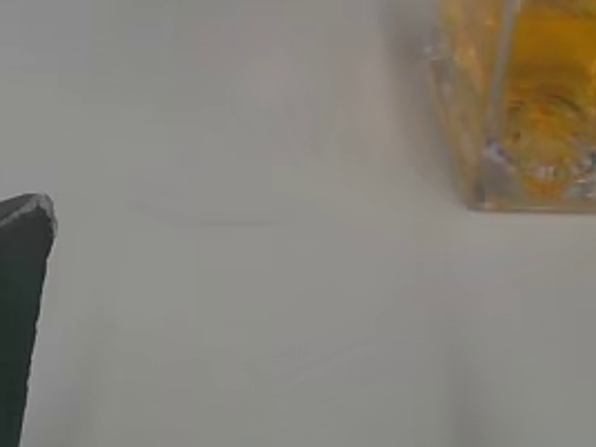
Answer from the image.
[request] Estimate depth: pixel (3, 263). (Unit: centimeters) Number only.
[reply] 8.6
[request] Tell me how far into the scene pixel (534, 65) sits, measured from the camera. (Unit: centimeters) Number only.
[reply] 21.4
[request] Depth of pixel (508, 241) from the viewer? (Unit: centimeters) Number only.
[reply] 21.6
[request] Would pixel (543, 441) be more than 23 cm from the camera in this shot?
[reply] No
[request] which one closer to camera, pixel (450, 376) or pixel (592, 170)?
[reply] pixel (450, 376)
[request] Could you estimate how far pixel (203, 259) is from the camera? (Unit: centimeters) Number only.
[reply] 20.5
